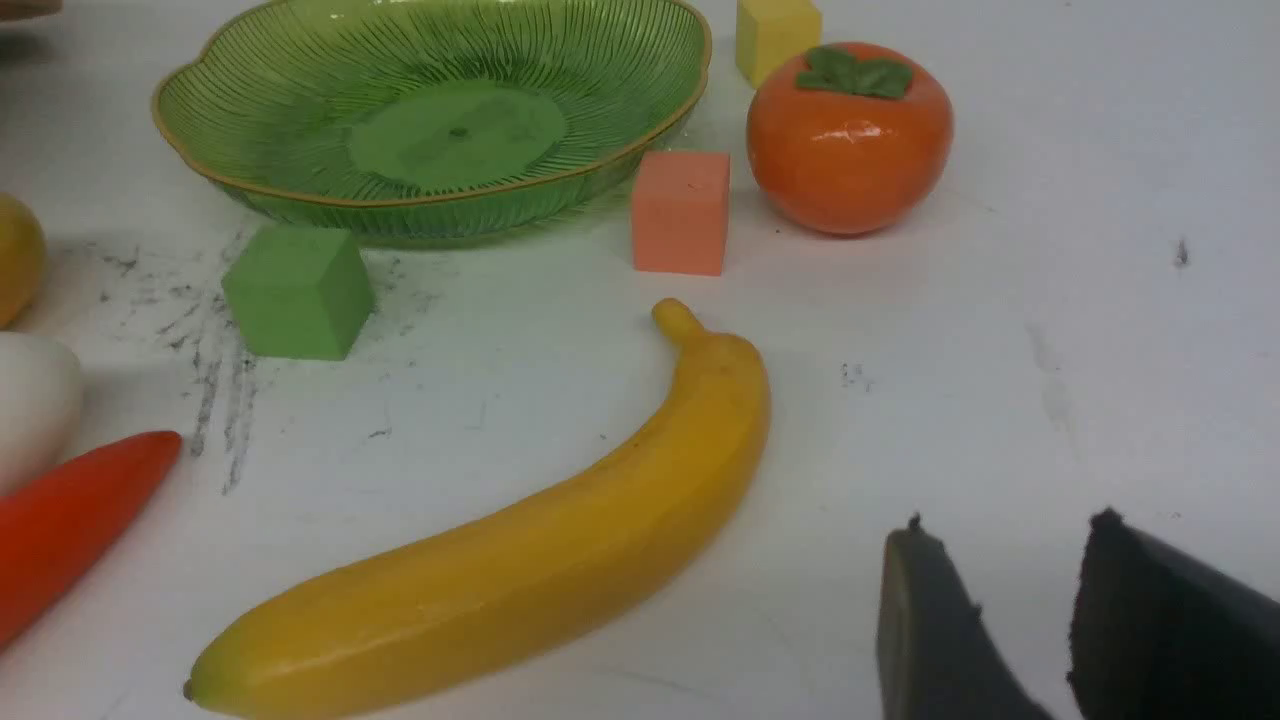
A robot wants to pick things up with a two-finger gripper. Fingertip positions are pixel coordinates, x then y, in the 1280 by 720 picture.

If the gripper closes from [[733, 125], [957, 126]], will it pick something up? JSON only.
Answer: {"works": true}

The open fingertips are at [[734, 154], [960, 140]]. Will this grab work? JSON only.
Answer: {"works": true}

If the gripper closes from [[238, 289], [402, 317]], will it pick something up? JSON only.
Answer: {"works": true}

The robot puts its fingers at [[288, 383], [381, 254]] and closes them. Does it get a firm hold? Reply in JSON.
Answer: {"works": false, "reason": "blocked"}

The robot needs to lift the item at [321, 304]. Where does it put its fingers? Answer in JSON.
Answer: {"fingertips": [[212, 326], [402, 303]]}

